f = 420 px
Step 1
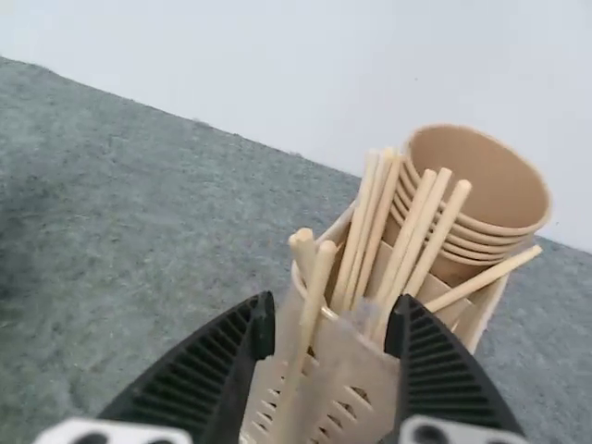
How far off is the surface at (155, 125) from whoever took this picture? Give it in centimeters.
45 centimetres
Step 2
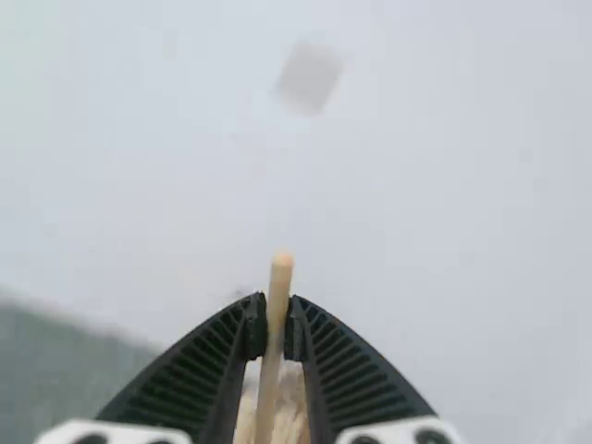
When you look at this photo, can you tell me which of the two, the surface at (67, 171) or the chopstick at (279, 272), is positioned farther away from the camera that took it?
the surface at (67, 171)
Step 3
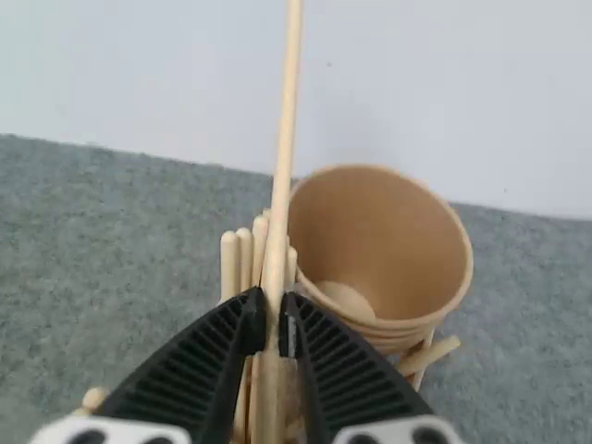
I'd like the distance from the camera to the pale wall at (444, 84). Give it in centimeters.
37 centimetres
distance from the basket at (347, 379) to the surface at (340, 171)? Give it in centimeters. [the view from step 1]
34 centimetres
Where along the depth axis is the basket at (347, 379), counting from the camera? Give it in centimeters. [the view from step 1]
17 centimetres
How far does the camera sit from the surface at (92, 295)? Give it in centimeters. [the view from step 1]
30 centimetres
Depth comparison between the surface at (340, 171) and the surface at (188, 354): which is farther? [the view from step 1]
the surface at (340, 171)
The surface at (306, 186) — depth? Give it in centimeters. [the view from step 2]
47 centimetres
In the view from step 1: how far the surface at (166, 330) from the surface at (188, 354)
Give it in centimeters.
22 centimetres
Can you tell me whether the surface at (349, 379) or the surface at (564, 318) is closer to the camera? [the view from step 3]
the surface at (349, 379)
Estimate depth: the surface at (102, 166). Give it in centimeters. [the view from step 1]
38 centimetres
